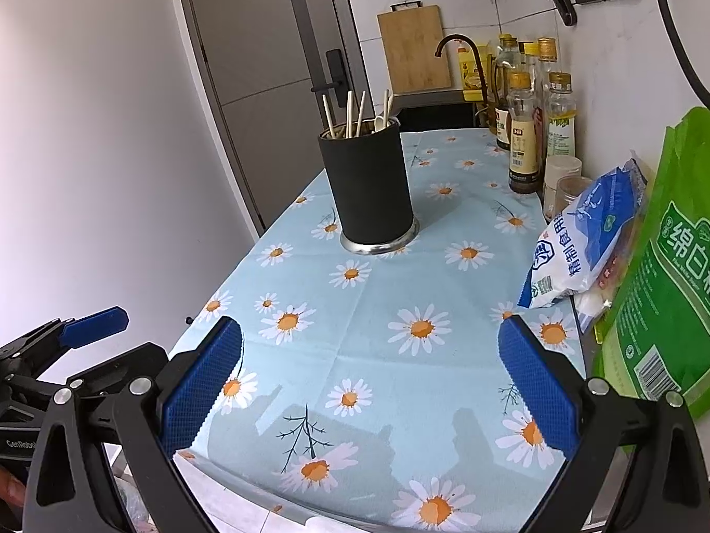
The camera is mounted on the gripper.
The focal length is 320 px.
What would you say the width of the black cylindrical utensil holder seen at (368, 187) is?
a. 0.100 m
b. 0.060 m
a
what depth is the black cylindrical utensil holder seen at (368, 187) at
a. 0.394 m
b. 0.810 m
a
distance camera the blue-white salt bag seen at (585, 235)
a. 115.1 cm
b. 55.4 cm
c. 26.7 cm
c
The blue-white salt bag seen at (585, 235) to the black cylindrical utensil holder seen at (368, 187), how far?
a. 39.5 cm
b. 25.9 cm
b
